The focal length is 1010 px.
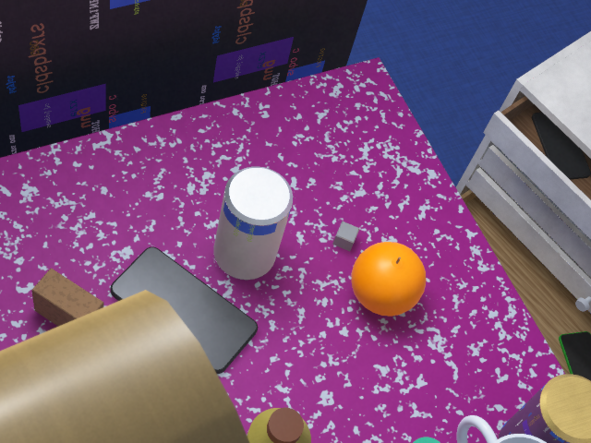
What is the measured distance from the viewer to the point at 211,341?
3.280ft

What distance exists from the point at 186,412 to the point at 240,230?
0.675 meters

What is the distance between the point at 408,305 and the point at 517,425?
0.157 meters

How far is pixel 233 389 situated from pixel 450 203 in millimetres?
336

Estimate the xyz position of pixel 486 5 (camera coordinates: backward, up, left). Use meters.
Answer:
(-2.489, 0.529, -0.468)

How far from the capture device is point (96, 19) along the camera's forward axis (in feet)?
3.474

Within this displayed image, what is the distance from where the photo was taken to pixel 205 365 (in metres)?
0.298

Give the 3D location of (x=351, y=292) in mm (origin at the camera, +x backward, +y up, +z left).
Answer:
(-1063, -74, -59)

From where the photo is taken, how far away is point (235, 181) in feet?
3.162

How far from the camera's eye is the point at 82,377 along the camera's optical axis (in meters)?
0.293

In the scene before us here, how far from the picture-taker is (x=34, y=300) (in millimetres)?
971

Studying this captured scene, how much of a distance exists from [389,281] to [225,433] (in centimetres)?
71.9

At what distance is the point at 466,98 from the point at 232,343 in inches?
57.54

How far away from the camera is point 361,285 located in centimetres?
101.4

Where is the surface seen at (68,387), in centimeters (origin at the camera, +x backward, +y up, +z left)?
(-29.0, -4.8, 6.5)

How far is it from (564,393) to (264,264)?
0.317 metres

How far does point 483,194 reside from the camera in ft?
6.741

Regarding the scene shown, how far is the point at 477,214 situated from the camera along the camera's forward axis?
2.149 metres
